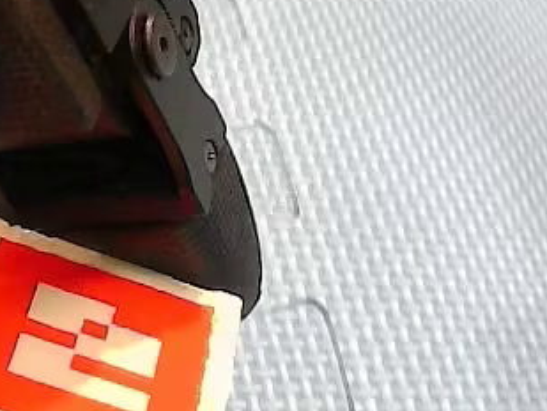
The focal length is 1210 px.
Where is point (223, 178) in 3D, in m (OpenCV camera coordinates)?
(-0.006, -0.003, 0.145)

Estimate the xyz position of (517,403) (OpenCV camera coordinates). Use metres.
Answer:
(0.052, 0.040, 0.240)

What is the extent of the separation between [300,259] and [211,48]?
0.071 metres

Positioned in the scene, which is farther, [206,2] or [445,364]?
[206,2]

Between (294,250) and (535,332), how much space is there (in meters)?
0.057

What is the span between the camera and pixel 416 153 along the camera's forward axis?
29.1 centimetres

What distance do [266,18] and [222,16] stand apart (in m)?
0.012

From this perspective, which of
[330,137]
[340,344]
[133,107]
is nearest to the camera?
[133,107]

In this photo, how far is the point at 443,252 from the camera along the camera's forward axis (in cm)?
26.6

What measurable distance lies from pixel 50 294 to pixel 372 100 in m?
0.182

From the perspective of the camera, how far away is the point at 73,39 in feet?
0.393

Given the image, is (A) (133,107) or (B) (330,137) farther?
(B) (330,137)

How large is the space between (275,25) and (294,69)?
19 mm

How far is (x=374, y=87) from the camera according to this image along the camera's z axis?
0.305 meters

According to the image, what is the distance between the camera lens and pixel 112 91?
0.413ft

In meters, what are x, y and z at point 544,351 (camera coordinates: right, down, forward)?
(0.060, 0.031, 0.252)

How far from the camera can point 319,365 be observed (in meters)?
0.231

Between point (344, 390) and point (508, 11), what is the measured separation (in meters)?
0.173

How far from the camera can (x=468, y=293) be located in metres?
0.259

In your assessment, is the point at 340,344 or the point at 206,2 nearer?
the point at 340,344

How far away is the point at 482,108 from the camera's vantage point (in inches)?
12.37

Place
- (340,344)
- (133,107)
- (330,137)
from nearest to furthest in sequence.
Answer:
(133,107) → (340,344) → (330,137)

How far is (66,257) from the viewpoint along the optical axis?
0.135 metres
